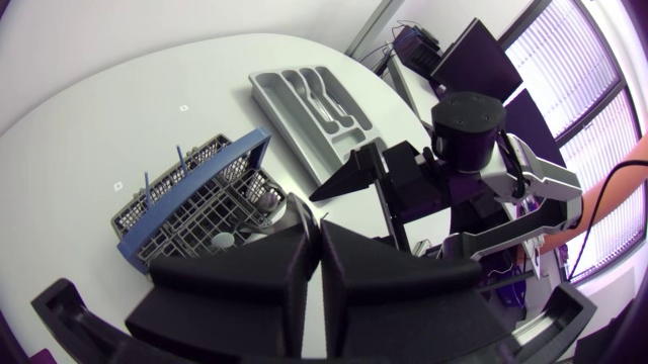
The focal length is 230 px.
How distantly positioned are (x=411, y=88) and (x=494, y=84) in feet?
2.12

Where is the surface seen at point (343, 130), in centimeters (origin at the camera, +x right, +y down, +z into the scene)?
(7.4, -8.6, 57.7)

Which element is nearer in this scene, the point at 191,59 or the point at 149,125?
the point at 149,125

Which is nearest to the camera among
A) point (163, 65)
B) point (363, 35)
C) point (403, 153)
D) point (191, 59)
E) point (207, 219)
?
point (403, 153)

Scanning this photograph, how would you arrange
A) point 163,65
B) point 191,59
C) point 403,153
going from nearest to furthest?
point 403,153 < point 163,65 < point 191,59

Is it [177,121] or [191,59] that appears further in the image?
[191,59]

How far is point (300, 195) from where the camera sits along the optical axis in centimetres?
48.1

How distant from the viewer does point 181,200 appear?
17.2cm

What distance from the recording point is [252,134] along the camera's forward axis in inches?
9.67

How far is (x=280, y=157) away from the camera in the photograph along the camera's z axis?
1.670 feet

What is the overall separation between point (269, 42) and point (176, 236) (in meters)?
0.72

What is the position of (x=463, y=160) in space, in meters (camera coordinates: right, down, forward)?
(0.143, -0.004, 0.187)

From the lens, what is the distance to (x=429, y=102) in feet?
3.66

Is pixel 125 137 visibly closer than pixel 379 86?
Yes

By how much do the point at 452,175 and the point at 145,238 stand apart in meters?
0.29

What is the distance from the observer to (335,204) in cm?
50.7

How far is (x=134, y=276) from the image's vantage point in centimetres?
25.6

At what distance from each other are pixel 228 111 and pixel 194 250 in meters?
0.36

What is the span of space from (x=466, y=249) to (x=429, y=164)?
0.33 m

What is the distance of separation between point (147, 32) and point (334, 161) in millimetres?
635

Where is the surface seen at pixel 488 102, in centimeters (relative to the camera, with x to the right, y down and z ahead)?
(17.4, -6.2, 17.5)

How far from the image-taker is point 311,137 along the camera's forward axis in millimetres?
563

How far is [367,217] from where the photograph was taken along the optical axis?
0.53 meters
